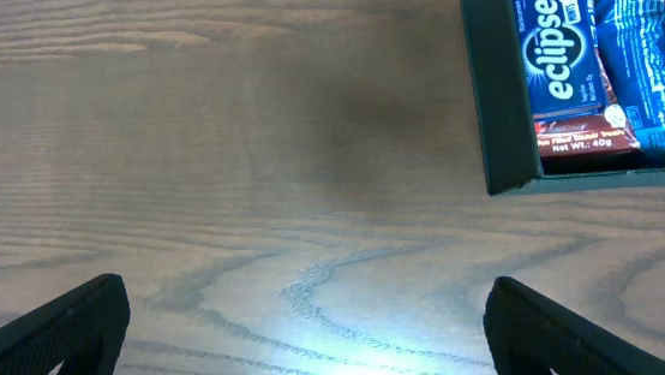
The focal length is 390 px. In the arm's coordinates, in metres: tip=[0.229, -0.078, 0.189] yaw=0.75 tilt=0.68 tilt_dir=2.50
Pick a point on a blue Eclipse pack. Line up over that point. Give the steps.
Blue Eclipse pack: at (568, 96)
Where the gripper would land: (341, 261)
Offset right in the picture ~ 0.128 m
Offset up in the picture ~ 0.091 m
Picture right, in the arm's axes = (cos(yaw), sin(yaw)) = (cos(0.75), sin(0.75)) = (0.732, 0.682)
Picture up, in the arm's axes = (-sin(yaw), cos(yaw)) = (-0.682, 0.732)
Move = offset right * picture right + offset up * picture up = 0.128 * (0.732, 0.682) + 0.091 * (-0.682, 0.732) = (0.032, 0.154) m
Target = tip + move = (0.229, -0.078) + (0.032, 0.154) = (0.261, 0.076) m
Length of the move = sqrt(0.032**2 + 0.154**2) = 0.157 m
Already lined up (within 0.02 m)? 0.157 >= 0.02, so no
